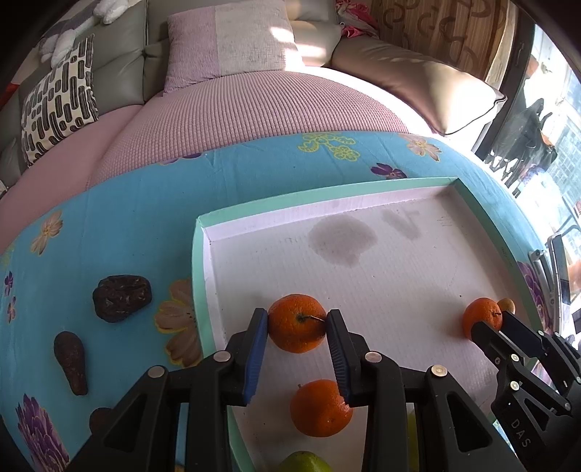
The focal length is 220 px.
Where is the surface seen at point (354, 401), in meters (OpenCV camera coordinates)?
(0.020, 0.049, 0.062)

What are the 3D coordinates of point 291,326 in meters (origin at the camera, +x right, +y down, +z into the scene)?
(-0.002, 0.037, 0.113)

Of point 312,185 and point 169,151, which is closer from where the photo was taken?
point 312,185

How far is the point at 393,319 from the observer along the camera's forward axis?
150mm

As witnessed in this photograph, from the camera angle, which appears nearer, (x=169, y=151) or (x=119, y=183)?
(x=119, y=183)

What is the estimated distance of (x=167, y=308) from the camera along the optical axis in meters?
0.149

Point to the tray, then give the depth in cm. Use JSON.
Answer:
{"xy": [198, 272], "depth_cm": 13.4}

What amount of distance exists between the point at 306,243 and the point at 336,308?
0.058 metres

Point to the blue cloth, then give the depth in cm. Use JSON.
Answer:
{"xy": [120, 225], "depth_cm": 18.2}

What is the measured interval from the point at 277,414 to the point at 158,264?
150 mm

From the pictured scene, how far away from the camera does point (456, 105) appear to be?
12.78 inches

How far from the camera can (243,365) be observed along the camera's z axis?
71 millimetres

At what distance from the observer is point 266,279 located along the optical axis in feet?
0.531

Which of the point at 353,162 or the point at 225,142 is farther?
the point at 225,142

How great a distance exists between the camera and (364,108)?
1.142 feet

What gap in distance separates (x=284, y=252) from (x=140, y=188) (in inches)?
7.61

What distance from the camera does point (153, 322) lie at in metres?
0.141

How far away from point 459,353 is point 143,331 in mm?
254

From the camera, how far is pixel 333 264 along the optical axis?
0.171 m
